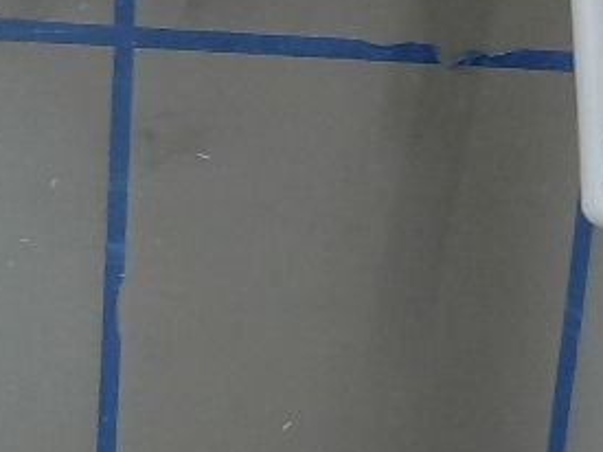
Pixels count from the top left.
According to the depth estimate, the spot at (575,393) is 55.1 cm from the camera.
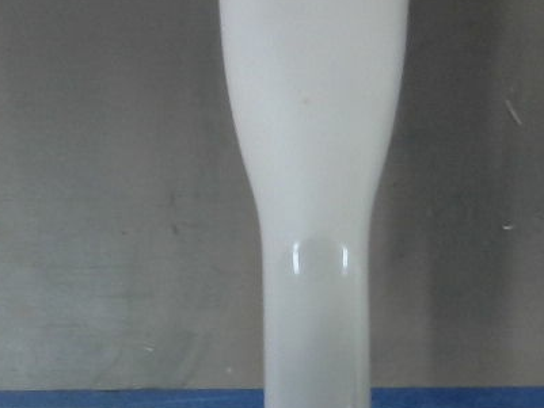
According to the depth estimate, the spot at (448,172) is 22.0 cm from the camera.
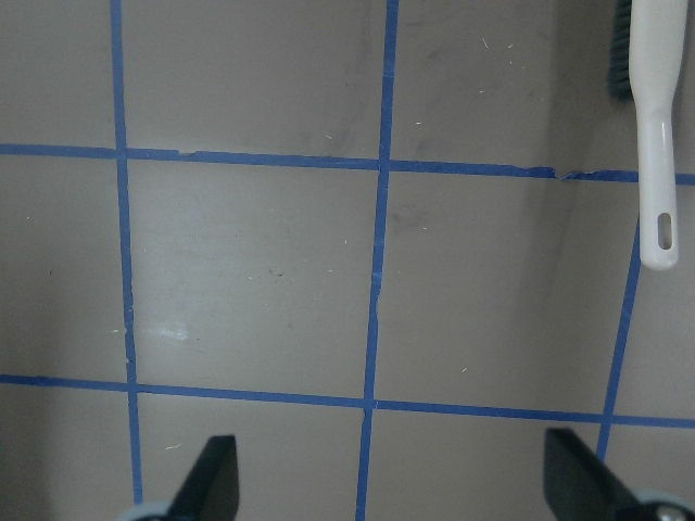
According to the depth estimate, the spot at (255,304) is 49.3 cm from the camera.
